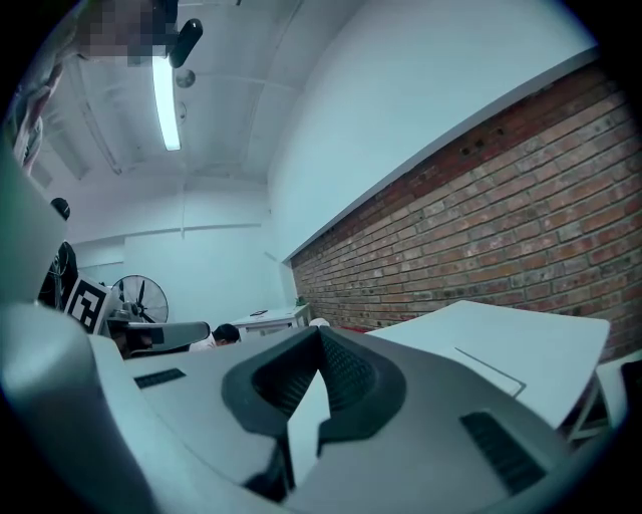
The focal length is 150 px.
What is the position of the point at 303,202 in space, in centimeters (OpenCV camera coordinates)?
(-17.7, -51.9, 148.4)

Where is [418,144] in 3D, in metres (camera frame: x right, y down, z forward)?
(0.431, -0.482, 0.513)

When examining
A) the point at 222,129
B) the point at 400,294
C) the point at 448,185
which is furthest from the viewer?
the point at 222,129

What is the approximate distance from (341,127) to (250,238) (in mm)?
2010

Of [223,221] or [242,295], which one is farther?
[223,221]

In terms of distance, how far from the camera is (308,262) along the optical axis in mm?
1843

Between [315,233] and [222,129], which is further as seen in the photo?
[222,129]

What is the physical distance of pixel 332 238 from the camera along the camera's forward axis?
1370 mm

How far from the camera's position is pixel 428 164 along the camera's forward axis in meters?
0.60

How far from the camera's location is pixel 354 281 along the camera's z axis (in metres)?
1.17

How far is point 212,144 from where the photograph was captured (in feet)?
5.64

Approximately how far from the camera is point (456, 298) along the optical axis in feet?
1.81

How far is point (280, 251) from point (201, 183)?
1932mm

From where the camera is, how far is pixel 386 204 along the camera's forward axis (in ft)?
2.82

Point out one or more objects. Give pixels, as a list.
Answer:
- table (522, 336)

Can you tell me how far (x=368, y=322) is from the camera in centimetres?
106.2

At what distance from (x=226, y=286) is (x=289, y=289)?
0.93 meters

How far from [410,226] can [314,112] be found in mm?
1369
